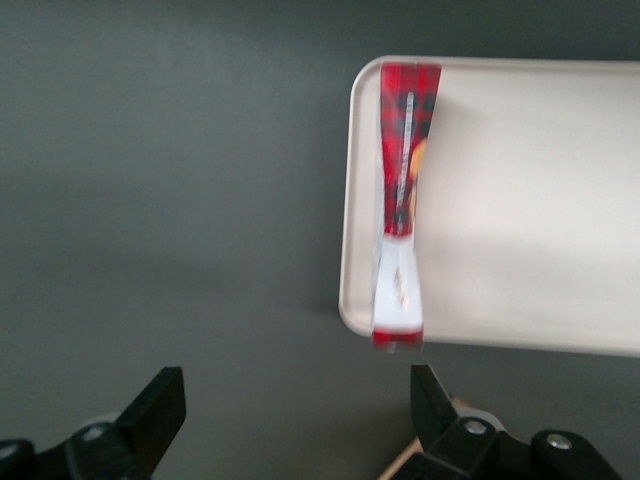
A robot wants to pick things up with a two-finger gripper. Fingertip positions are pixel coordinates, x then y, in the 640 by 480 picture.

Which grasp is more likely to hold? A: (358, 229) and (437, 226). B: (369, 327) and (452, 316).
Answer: A

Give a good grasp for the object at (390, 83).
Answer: [[367, 211], [425, 212]]

